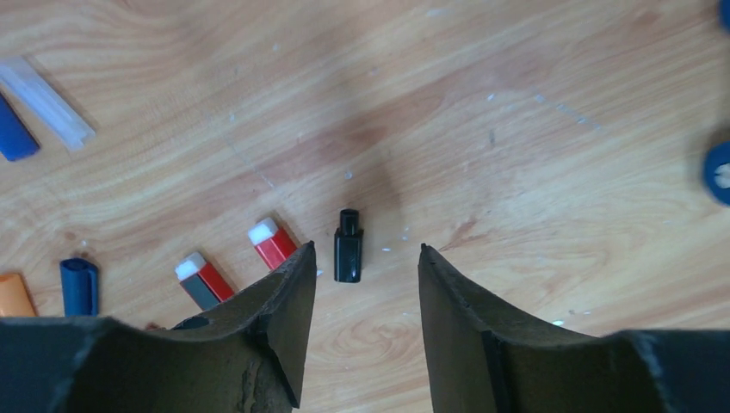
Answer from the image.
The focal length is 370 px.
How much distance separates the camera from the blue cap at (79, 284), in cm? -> The depth is 18.5 cm.
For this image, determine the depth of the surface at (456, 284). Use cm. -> Maybe 10.3 cm.
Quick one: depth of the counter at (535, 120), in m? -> That's 0.156 m.
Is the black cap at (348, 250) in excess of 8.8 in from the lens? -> No.
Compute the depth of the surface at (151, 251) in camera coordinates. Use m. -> The surface at (151, 251) sits about 0.187 m away.
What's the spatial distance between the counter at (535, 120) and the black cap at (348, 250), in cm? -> Just about 9.8 cm.
